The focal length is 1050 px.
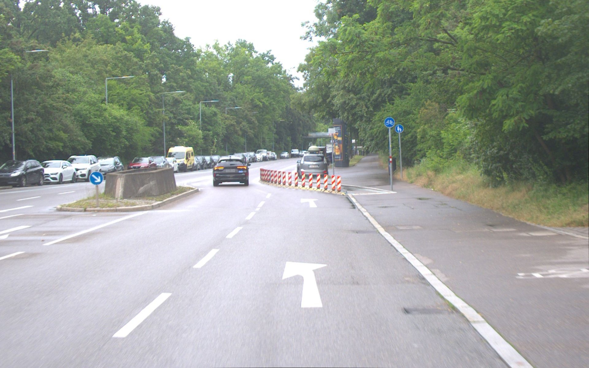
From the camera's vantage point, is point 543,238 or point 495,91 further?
point 495,91

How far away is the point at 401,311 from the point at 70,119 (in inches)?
2786

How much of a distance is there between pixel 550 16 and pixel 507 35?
3.56 feet

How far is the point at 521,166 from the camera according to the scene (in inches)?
1340

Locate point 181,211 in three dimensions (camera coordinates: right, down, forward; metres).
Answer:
(-3.28, 0.91, 30.93)

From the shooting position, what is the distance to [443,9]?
26491 millimetres

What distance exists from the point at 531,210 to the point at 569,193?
4.68 feet

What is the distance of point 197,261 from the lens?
53.5 ft

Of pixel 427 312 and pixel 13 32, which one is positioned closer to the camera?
pixel 427 312

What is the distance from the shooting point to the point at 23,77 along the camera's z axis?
64.0 m

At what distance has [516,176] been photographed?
101 ft

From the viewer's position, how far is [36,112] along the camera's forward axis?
67680 mm

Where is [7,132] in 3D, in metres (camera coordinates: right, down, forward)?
(-17.18, -2.90, 63.37)

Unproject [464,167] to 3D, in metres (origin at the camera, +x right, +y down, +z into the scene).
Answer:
(6.59, -0.50, 40.30)

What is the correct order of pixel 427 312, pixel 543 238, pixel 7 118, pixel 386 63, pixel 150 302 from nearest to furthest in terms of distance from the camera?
pixel 427 312 < pixel 150 302 < pixel 543 238 < pixel 386 63 < pixel 7 118

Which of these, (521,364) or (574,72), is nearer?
(521,364)

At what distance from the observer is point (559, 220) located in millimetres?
22908

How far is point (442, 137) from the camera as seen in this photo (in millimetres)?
45128

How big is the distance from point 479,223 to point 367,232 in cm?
261

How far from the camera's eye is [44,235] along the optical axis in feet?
71.2

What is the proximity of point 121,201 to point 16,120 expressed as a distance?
3249 cm

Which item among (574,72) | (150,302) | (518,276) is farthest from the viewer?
(574,72)

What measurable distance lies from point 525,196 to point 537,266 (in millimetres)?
14292
